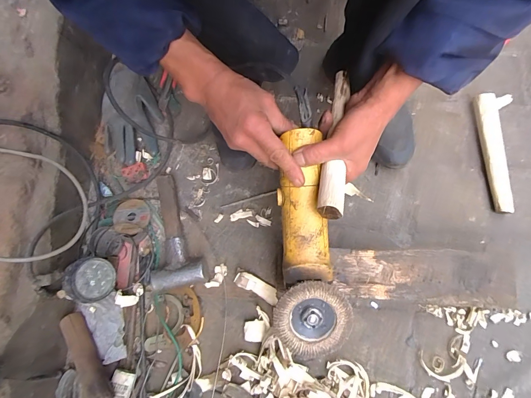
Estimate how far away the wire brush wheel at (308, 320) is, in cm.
39.1
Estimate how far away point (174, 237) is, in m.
0.534
